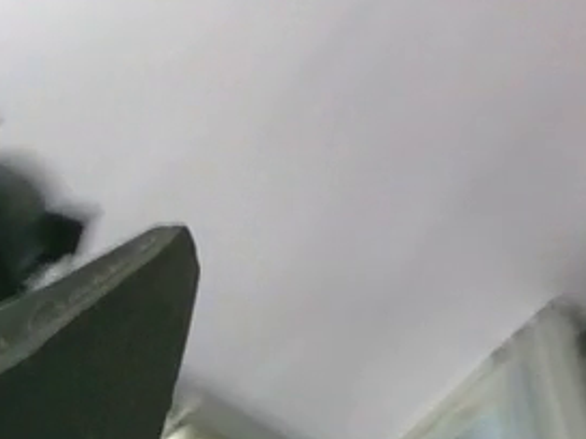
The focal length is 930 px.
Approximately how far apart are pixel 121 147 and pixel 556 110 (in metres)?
0.35

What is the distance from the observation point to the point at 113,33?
737 millimetres

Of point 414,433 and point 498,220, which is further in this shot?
point 414,433

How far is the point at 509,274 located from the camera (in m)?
0.83

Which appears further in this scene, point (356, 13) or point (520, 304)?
point (520, 304)

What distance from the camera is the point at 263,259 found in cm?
83.8

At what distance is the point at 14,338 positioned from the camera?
0.342ft

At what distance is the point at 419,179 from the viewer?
30.82 inches

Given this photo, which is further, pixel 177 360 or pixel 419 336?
pixel 419 336

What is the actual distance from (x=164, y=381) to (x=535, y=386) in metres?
0.69

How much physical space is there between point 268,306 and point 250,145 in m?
0.16

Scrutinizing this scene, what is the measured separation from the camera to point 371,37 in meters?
0.72

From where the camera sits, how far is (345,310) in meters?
0.86

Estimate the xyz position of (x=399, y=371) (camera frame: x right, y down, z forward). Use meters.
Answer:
(0.104, 0.143, 0.895)

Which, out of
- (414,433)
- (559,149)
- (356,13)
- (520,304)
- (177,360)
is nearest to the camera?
(177,360)

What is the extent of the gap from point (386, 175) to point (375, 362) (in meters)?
0.20

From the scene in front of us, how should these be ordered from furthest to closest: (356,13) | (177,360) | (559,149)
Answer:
1. (559,149)
2. (356,13)
3. (177,360)

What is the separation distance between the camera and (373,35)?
71.8 centimetres

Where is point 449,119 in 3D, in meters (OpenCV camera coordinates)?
(0.128, -0.082, 0.750)

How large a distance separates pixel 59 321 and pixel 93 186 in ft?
2.35

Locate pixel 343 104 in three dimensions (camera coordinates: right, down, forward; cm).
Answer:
(4.3, -9.3, 75.2)

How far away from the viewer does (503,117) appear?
744 millimetres

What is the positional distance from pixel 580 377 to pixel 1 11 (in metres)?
0.53
